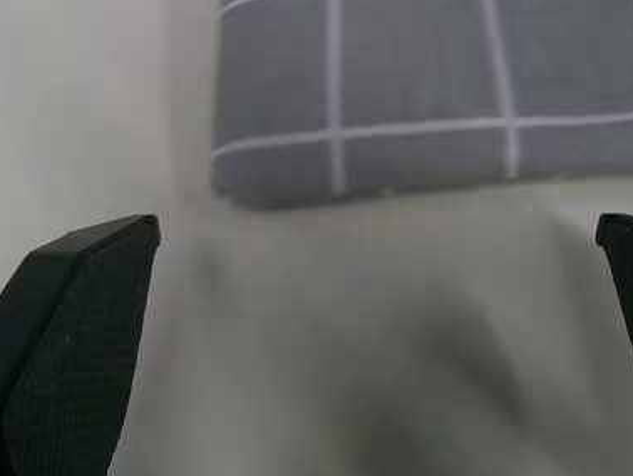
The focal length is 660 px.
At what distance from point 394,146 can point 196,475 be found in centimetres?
6.6

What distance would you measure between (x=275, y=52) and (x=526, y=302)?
0.067 meters

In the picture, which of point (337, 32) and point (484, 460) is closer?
point (484, 460)

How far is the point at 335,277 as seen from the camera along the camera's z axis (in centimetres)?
12.2

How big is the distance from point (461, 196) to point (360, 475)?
0.054 metres

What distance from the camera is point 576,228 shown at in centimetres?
12.2

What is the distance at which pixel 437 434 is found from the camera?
0.361 ft

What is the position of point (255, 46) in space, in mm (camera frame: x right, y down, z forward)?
(-13, -39, 133)

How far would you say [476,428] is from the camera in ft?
0.360

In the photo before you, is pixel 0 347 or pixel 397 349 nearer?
pixel 0 347

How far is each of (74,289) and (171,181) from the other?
0.068m

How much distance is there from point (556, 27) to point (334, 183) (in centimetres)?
5.6

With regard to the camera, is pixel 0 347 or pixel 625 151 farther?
pixel 625 151

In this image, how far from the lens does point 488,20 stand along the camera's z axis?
0.130 m

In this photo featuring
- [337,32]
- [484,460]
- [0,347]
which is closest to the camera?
[0,347]

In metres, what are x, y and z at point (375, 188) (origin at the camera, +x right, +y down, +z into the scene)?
(0.011, -0.009, 0.125)

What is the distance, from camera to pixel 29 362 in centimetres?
6.3

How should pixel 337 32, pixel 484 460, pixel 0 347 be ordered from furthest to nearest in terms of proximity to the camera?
pixel 337 32
pixel 484 460
pixel 0 347

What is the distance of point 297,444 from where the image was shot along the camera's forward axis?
110mm

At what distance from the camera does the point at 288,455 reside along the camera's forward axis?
110mm

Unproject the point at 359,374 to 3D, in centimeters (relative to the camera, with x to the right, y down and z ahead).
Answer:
(0.7, 2.3, 11.5)

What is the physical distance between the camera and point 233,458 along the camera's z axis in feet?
0.360
